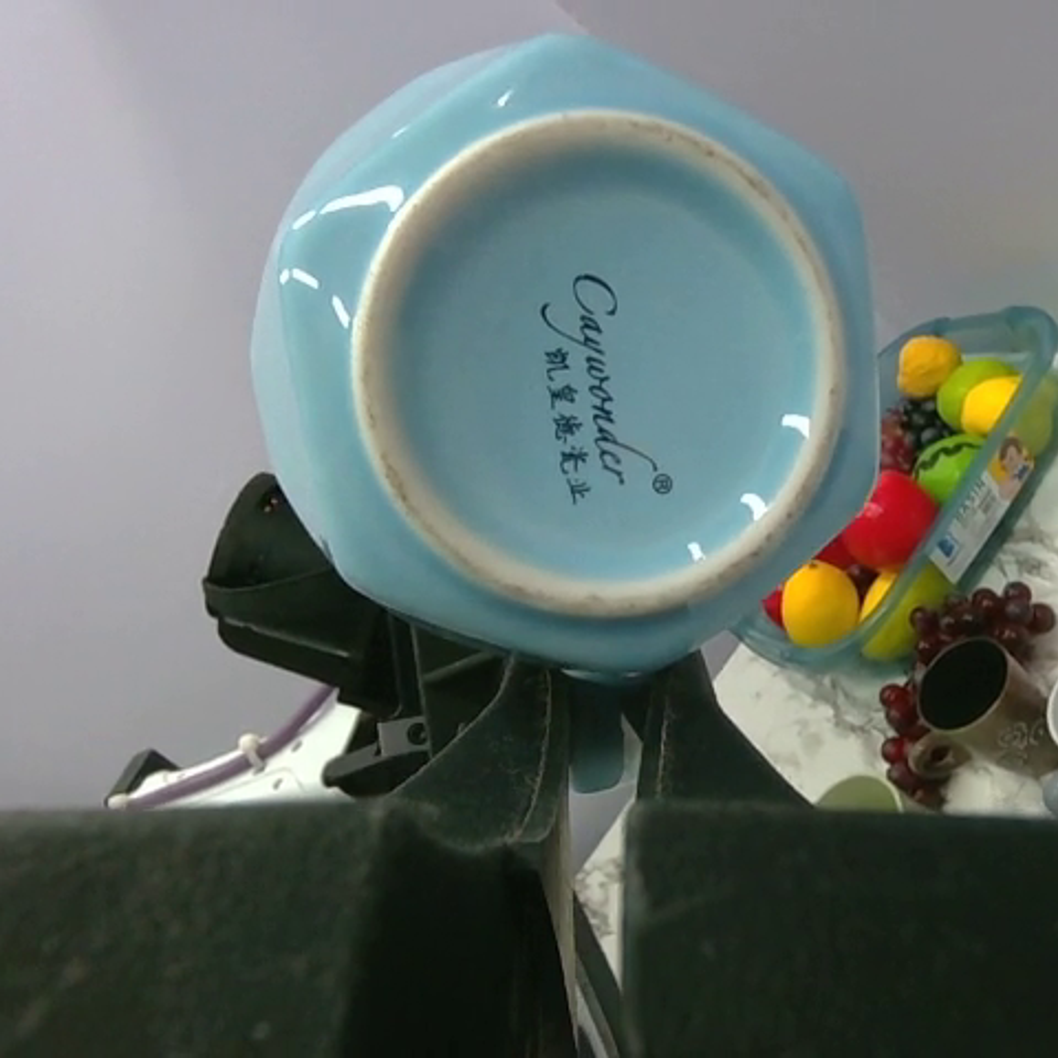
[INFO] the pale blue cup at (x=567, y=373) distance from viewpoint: 10cm
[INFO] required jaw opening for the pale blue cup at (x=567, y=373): 7cm
